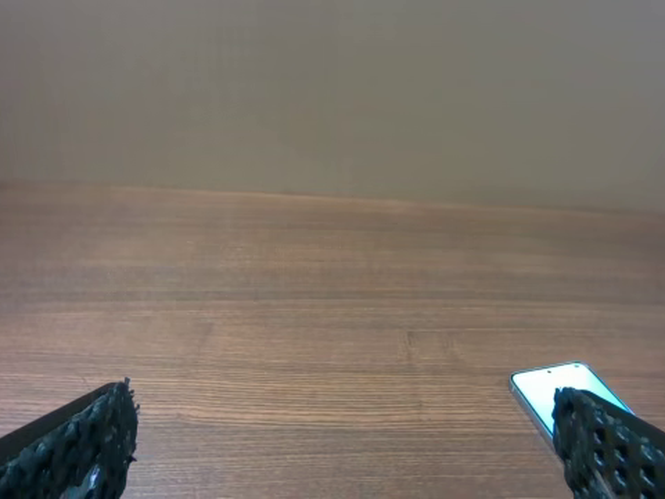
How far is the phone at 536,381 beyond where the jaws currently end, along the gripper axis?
Estimated 187 millimeters.
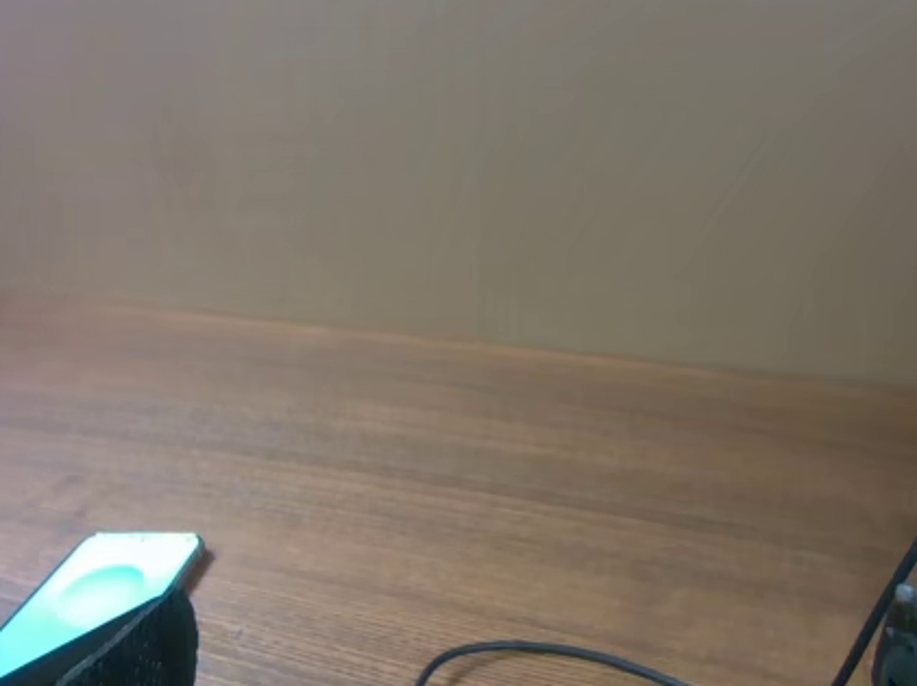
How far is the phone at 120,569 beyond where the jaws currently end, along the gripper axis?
Estimated 215 millimeters.
